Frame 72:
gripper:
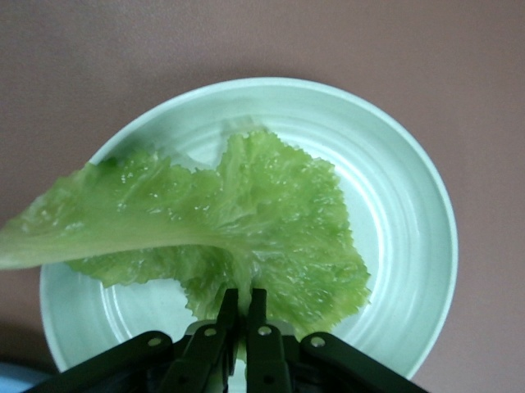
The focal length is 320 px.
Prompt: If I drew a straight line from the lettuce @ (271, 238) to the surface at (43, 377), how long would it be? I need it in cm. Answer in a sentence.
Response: The estimated distance from the surface at (43, 377) to the lettuce @ (271, 238) is 13.0 cm.

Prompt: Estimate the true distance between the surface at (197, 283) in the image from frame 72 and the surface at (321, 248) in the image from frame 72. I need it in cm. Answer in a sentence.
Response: The surface at (197, 283) in the image from frame 72 and the surface at (321, 248) in the image from frame 72 sit about 6.2 cm from each other.

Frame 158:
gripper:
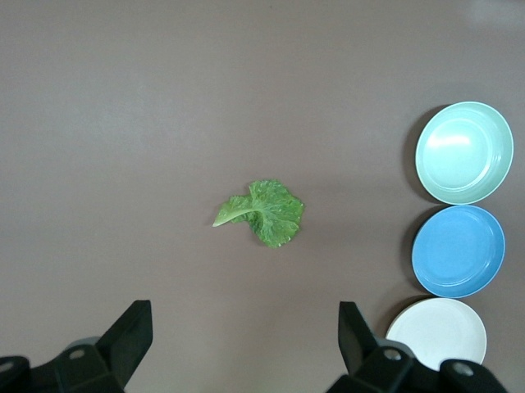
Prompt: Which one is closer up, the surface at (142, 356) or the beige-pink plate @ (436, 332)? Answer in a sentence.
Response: In the comparison between the surface at (142, 356) and the beige-pink plate @ (436, 332), the closer to the camera is the surface at (142, 356).

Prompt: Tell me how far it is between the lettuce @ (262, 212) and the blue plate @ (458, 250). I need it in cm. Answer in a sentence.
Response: The lettuce @ (262, 212) and the blue plate @ (458, 250) are 42.1 cm apart.

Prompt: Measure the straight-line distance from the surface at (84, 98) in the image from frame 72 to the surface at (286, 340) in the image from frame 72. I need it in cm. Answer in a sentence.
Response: The straight-line distance between the surface at (84, 98) in the image from frame 72 and the surface at (286, 340) in the image from frame 72 is 13.7 cm.

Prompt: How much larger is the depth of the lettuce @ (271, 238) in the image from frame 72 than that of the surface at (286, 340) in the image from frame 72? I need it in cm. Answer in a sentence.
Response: The extra depth of the lettuce @ (271, 238) in the image from frame 72 over the surface at (286, 340) in the image from frame 72 is 2.5 cm.

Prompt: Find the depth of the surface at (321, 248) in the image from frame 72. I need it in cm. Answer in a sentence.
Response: The camera is separated from the surface at (321, 248) in the image from frame 72 by 15.2 cm.

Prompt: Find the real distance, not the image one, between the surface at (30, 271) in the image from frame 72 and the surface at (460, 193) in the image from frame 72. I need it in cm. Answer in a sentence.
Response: The estimated distance from the surface at (460, 193) in the image from frame 72 to the surface at (30, 271) in the image from frame 72 is 24.0 cm.

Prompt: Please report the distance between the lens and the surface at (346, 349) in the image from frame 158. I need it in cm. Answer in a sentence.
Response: The surface at (346, 349) in the image from frame 158 lies at roughly 13.6 cm from the camera.

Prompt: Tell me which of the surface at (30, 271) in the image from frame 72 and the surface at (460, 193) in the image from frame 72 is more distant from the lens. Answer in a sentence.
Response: Between the surface at (460, 193) in the image from frame 72 and the surface at (30, 271) in the image from frame 72, the one that lies farther from the camera is the surface at (460, 193) in the image from frame 72.

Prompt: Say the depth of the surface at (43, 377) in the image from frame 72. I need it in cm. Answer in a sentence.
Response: The z-distance from the camera to the surface at (43, 377) in the image from frame 72 is 15.3 cm.

